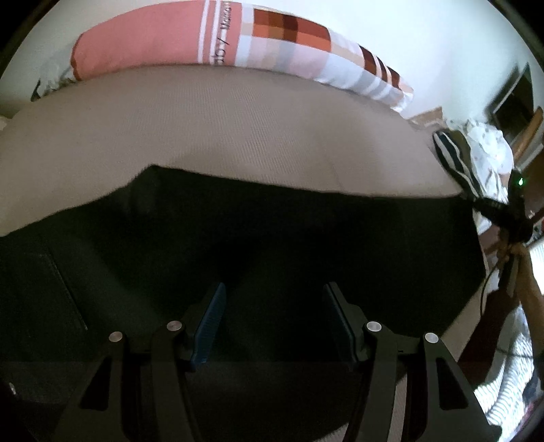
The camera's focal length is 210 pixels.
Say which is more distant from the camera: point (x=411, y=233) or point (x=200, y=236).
point (x=411, y=233)

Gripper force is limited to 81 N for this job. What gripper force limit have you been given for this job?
The gripper force limit is 81 N.

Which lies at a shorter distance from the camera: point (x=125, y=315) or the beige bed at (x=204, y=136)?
point (x=125, y=315)

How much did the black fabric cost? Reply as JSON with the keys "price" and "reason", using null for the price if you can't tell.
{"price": null, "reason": "The price of the black fabric can't be told from the photo."}

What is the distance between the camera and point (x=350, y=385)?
about 12.9 cm

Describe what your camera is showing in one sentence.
A large piece of black fabric is spread over a beige, bed-like surface with patterned fabric around it, and dark gripper fingers show at the bottom edge.

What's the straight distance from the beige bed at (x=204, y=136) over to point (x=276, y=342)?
about 21.7 cm

